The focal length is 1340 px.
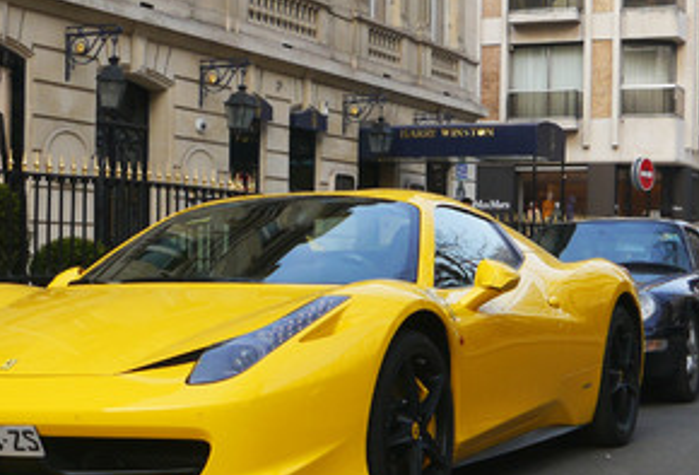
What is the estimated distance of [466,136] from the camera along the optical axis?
83.3 feet

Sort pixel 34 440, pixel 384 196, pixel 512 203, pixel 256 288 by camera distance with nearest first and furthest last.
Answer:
pixel 34 440
pixel 256 288
pixel 384 196
pixel 512 203

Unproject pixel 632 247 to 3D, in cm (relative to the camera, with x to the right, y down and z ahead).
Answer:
(229, 8, 1122)

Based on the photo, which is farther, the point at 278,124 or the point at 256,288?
the point at 278,124

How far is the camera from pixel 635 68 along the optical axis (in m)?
50.8

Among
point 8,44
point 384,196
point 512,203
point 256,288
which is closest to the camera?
point 256,288

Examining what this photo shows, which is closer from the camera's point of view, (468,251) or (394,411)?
(394,411)

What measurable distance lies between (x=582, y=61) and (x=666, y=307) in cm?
4238

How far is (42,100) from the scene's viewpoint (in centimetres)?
1683

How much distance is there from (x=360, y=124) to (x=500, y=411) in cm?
1957

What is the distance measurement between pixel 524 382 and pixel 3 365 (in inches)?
104

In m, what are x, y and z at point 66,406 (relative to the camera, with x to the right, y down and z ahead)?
(-0.96, 0.57, 4.47)

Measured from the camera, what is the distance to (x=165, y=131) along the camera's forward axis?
63.6 ft

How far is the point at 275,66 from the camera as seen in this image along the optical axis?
870 inches

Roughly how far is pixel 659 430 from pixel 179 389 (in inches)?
188

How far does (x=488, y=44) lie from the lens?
52.3 m

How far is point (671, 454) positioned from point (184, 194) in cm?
813

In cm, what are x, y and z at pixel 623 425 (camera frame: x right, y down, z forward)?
(154, 107, 777)

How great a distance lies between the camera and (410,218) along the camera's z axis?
20.2ft

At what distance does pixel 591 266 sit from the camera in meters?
7.74

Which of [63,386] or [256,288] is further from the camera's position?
[256,288]

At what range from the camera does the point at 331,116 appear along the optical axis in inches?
961

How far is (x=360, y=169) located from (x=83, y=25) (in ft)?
32.6
